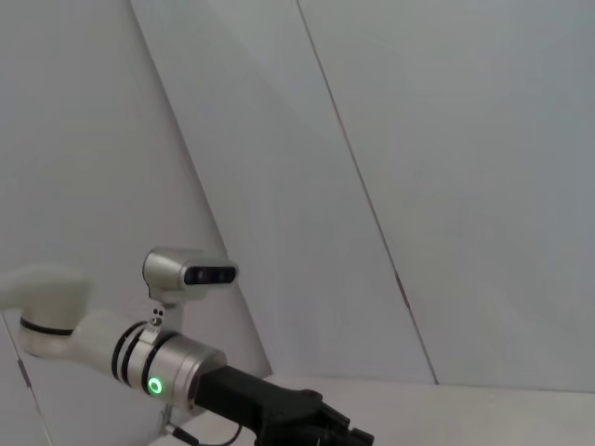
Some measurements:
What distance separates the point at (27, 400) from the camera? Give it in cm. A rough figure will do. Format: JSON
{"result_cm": 87}
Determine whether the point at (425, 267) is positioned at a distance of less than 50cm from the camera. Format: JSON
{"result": false}
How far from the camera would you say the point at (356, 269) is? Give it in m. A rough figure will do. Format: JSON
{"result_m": 0.83}
